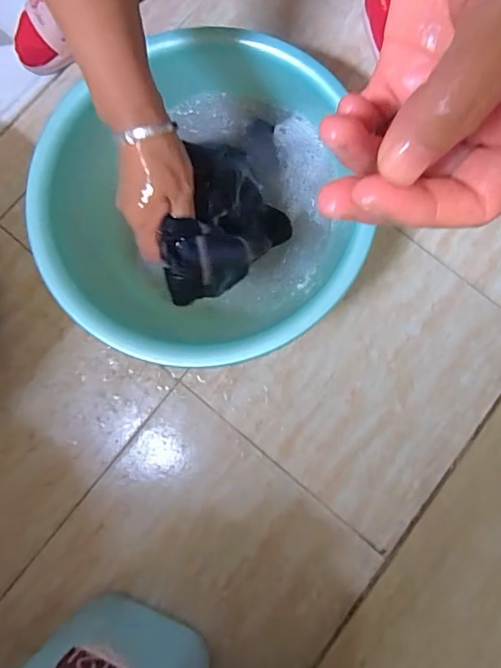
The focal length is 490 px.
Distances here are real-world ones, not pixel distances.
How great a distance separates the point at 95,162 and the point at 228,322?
0.745 feet

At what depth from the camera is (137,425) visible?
2.054 ft

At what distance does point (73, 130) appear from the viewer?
0.511 m

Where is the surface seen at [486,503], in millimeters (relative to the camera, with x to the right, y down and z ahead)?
(211, 145, 449)

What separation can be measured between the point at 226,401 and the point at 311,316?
0.610 ft

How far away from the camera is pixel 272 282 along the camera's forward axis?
0.572 m

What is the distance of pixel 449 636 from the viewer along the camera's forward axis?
408mm

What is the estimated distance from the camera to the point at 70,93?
500 mm

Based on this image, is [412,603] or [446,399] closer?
[412,603]

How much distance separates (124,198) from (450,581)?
41.7 centimetres

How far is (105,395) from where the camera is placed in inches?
24.94

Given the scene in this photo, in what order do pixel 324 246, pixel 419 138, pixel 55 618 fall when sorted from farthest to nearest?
pixel 55 618, pixel 324 246, pixel 419 138

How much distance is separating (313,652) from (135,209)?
0.491 m

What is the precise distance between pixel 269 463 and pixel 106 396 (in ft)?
0.672

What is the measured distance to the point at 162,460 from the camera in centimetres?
61.9

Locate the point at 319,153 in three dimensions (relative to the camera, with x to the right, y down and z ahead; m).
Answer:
(0.079, -0.210, 0.534)

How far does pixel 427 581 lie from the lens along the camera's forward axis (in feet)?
1.575

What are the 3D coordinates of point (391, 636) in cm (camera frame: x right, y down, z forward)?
(13.0, 25.8, 48.8)

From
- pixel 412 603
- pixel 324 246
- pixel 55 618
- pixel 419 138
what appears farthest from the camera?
pixel 55 618

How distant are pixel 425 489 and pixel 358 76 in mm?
501

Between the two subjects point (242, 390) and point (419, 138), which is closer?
point (419, 138)

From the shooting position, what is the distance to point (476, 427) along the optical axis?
560 mm

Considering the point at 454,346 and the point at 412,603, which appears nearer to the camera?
the point at 412,603
